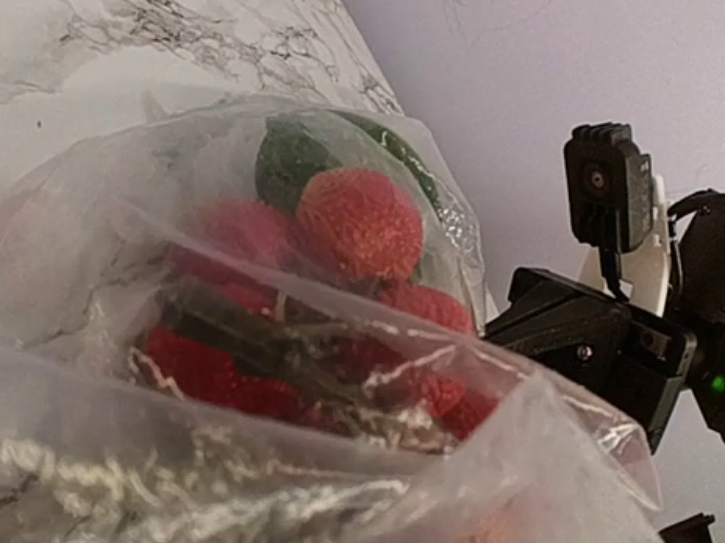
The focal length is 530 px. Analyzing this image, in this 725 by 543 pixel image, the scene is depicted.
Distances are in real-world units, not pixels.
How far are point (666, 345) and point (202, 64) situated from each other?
0.793ft

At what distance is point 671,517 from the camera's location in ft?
1.918

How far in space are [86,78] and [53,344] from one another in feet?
0.311

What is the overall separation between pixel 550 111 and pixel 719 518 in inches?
18.02

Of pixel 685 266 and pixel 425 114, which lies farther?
pixel 425 114

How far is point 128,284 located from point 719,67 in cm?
63.8

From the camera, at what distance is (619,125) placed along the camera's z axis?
8.15 inches

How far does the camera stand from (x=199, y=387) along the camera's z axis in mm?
109

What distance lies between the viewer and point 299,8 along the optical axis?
398mm

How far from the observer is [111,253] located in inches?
4.80

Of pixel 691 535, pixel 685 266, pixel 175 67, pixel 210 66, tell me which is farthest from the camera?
pixel 691 535

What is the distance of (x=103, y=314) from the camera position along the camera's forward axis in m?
0.113

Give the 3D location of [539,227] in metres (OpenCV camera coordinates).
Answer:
(0.204, -0.053, 0.584)

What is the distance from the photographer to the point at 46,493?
8.7 centimetres

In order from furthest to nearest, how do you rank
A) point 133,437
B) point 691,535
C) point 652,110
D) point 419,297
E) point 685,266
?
point 652,110, point 691,535, point 685,266, point 419,297, point 133,437

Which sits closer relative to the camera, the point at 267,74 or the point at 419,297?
the point at 419,297

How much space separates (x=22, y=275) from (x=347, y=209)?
0.276 feet

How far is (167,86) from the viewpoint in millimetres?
189

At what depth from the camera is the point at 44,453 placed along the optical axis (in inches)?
3.56

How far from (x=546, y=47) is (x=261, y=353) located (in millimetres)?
567

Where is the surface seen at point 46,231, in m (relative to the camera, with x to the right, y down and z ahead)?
(-0.077, -0.011, 0.113)

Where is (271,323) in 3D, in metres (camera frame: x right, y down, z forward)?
(-0.020, 0.012, 0.116)
